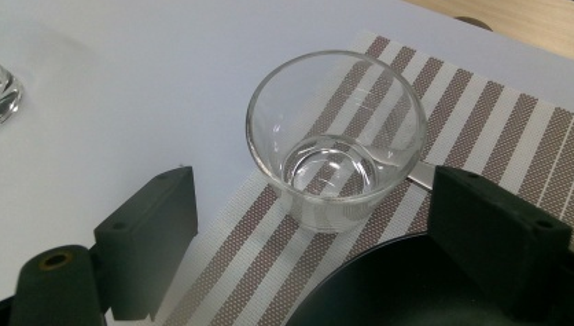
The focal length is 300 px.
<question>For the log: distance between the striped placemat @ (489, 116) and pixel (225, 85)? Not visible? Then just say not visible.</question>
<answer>198mm</answer>
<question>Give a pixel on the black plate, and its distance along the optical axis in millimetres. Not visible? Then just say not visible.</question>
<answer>(398, 293), 163mm</answer>
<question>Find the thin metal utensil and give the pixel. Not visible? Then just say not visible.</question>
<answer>(422, 176)</answer>
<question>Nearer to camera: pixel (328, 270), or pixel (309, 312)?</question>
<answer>pixel (309, 312)</answer>
